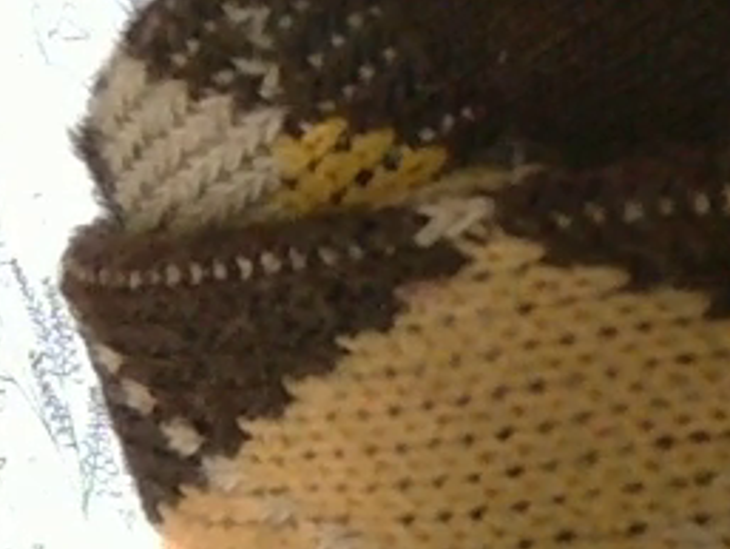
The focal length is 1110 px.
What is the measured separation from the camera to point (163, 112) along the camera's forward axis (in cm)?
5.7

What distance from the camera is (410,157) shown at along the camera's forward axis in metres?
0.05

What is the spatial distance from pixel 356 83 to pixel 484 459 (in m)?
0.02

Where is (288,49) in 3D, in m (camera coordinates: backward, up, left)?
(-0.052, 0.010, 0.003)

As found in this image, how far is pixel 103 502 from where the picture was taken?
16.4 cm

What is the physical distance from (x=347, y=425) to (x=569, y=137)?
16 millimetres

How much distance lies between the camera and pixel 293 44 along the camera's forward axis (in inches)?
2.04

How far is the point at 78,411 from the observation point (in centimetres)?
16.1

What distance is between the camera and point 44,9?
5.43 inches

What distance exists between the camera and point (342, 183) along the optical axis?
0.172 ft

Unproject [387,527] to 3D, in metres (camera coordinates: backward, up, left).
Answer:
(-0.050, -0.011, -0.001)

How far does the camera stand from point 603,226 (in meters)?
0.04

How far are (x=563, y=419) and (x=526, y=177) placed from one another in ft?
0.03

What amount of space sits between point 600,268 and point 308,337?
0.045 ft

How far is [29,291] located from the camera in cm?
15.9

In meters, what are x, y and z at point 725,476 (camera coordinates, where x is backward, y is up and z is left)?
(-0.046, -0.009, -0.015)
